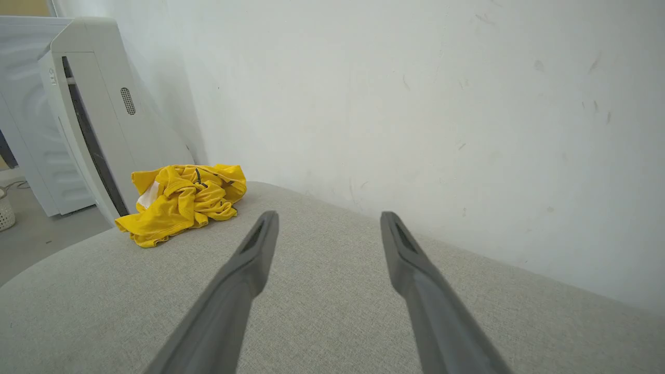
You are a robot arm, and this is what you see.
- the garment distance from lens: 0.414 meters.
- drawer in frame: False.
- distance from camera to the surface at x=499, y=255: 0.486 meters.
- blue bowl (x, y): No blue bowl in this image.
